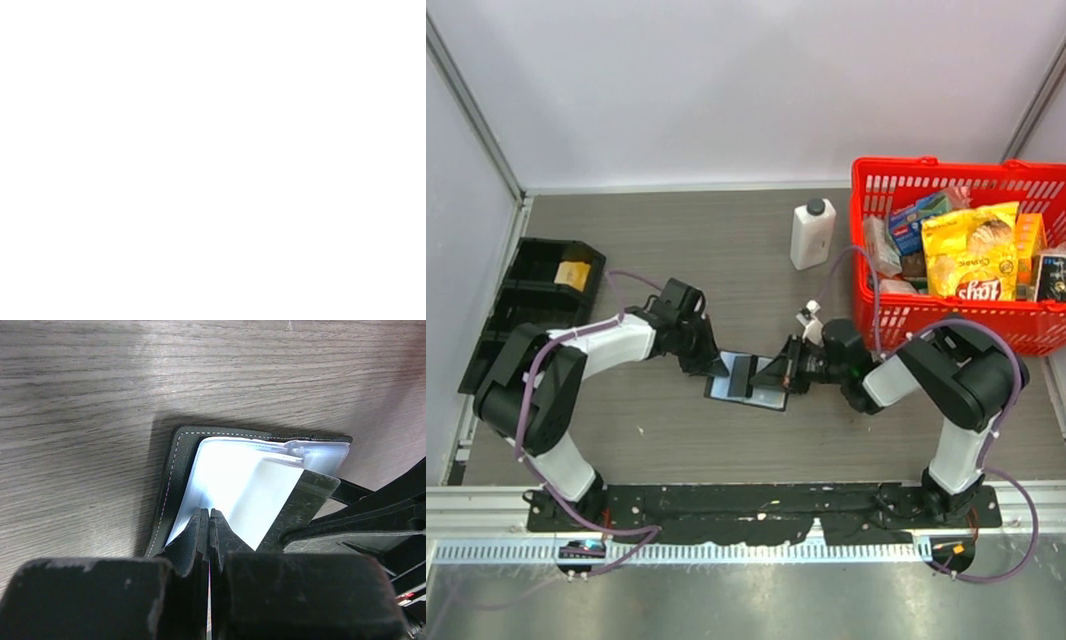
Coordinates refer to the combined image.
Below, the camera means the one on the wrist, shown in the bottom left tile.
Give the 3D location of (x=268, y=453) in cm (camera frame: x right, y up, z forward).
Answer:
(3.1, 1.6, 15.0)

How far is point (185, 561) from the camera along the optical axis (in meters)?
0.074

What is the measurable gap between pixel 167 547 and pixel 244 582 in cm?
6.1

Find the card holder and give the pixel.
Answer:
(174, 473)

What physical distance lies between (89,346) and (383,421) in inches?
9.20

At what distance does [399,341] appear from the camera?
6.65 inches

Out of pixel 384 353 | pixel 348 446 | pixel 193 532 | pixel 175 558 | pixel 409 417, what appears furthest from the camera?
pixel 409 417

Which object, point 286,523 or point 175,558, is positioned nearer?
point 175,558

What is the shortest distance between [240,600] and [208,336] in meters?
0.100

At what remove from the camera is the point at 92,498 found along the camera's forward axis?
115mm

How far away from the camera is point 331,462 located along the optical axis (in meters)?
0.196

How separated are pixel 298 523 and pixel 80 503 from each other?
0.426ft

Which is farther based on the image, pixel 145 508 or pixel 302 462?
pixel 302 462

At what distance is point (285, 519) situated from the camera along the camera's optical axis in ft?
0.558

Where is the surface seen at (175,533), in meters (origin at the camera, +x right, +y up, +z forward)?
(-0.022, -0.030, 0.151)

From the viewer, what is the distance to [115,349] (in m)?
0.087

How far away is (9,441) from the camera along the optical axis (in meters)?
0.086

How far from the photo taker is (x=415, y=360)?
192 mm
